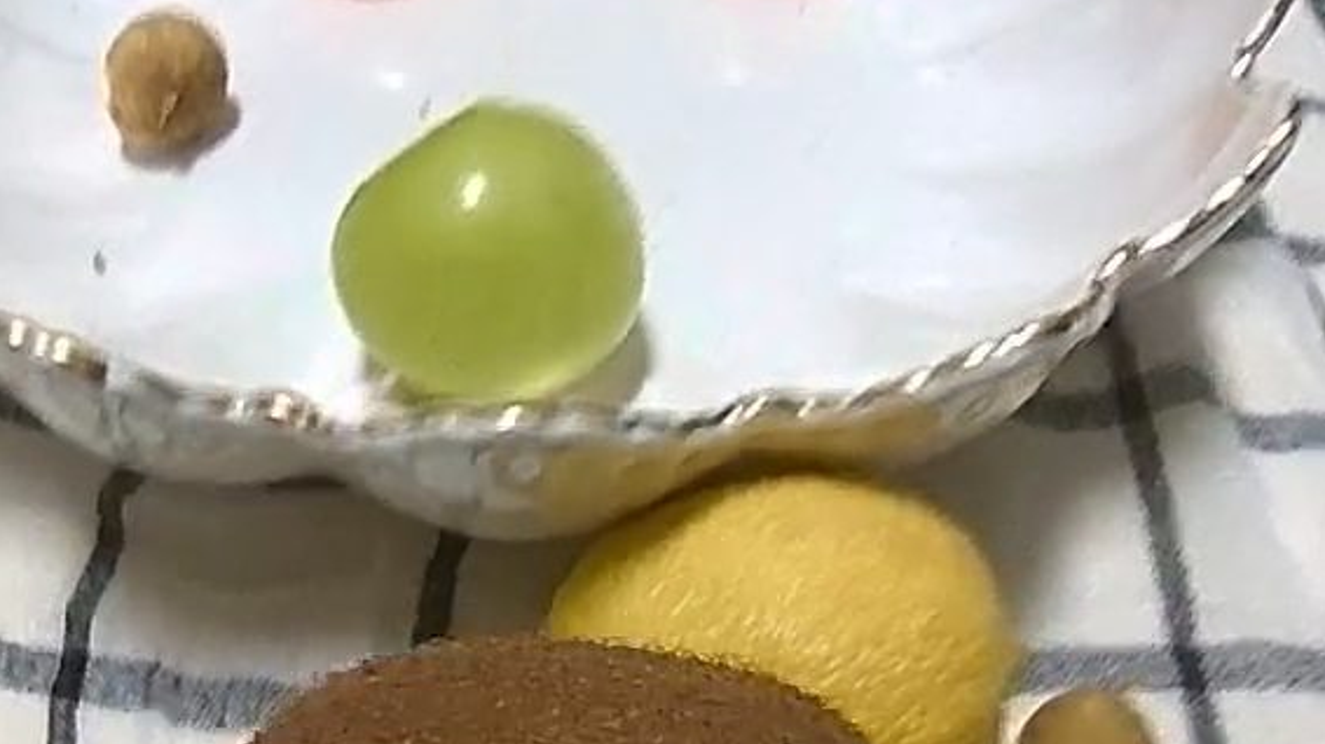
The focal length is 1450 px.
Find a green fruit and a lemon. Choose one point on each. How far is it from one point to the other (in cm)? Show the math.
Green fruit: at (495, 249), depth ≈ 21.3 cm
Lemon: at (834, 588), depth ≈ 16.9 cm
Offset across the image ≈ 6.2 cm
Depth offset = 21.3 - 16.9 = 4.4 cm
Straight-line distance = √(offset across the image² + depth offset²) = √(6.2² + 4.4²) = 7.6 cm
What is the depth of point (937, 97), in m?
0.287
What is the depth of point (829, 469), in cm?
18.7
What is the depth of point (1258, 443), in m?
0.241
